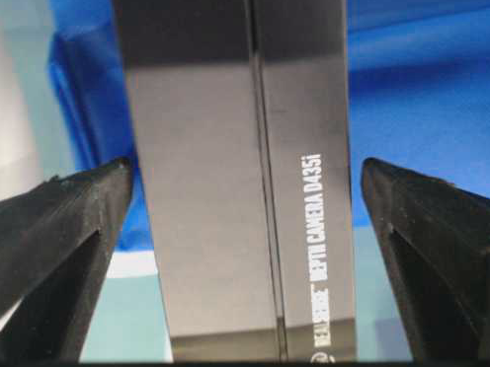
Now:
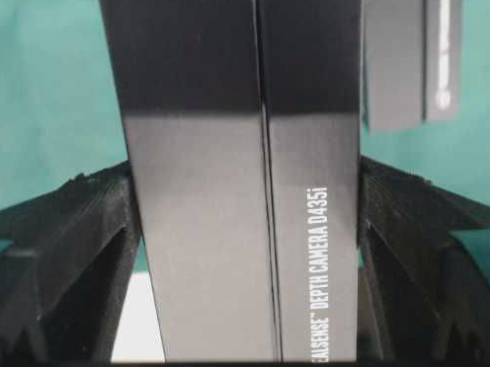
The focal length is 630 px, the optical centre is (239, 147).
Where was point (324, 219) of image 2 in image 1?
moved
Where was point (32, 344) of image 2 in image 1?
on the gripper
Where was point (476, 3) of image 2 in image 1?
out of view
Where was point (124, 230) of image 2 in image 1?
on the gripper
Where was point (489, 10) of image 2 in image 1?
out of view
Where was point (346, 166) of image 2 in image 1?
moved
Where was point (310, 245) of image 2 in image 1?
moved
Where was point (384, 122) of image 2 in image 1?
out of view
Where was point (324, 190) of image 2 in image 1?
moved
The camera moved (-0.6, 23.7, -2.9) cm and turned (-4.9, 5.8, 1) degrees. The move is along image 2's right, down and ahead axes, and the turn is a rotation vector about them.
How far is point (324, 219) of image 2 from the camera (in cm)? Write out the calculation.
Match in image 1: it moved, so can't triangulate
Estimated depth ≈ 15.0 cm
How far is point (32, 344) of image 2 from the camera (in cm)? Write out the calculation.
Match in image 1: it moves with the camera, so can't triangulate
Estimated depth ≈ 9.9 cm
